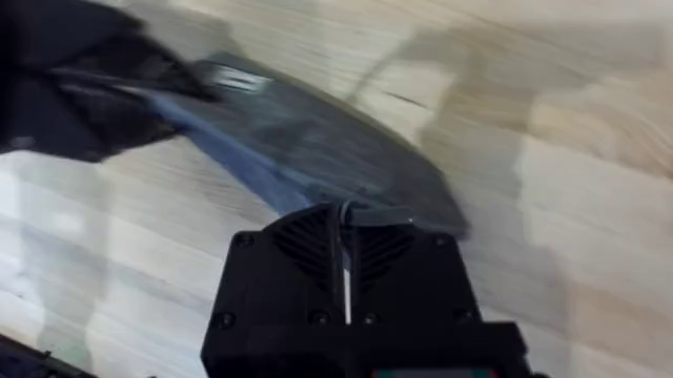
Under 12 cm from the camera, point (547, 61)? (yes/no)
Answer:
no
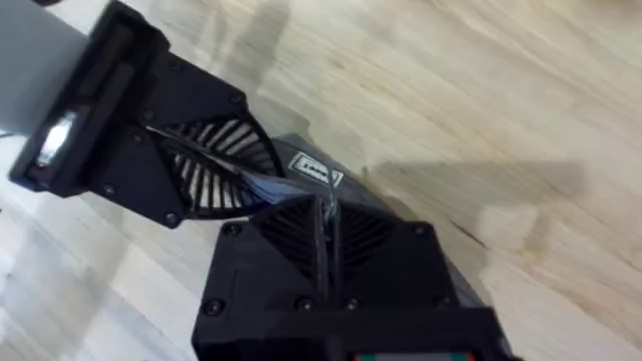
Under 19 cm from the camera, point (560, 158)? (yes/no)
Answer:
no
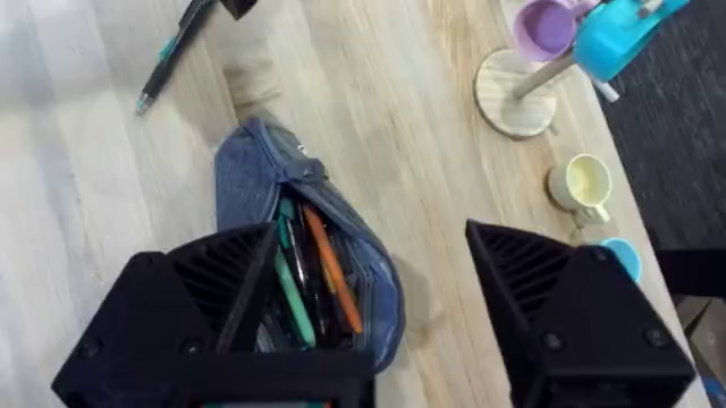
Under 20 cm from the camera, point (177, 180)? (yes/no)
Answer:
no
